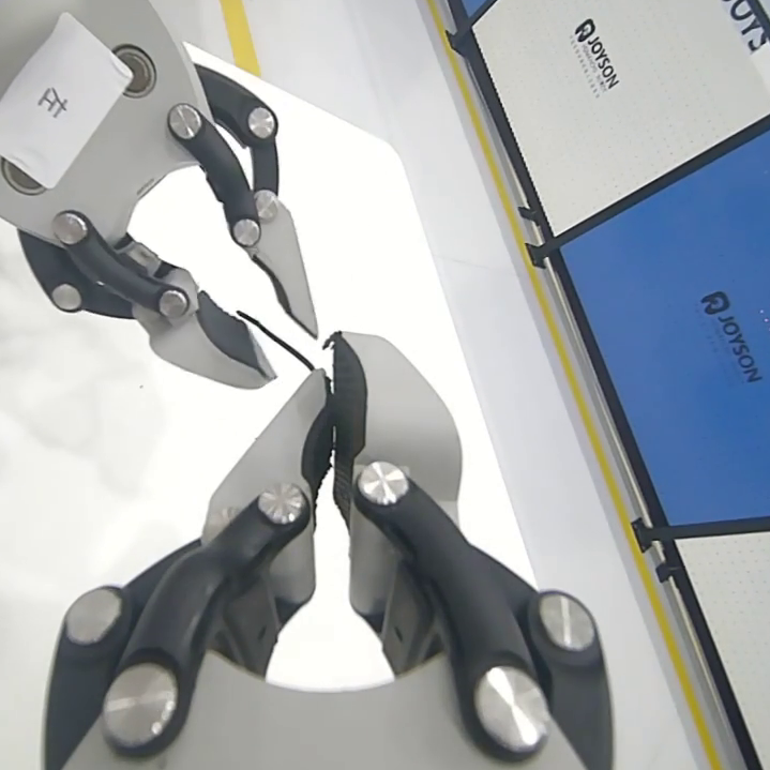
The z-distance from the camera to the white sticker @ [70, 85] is 12 cm.
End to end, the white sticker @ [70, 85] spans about 4 cm.
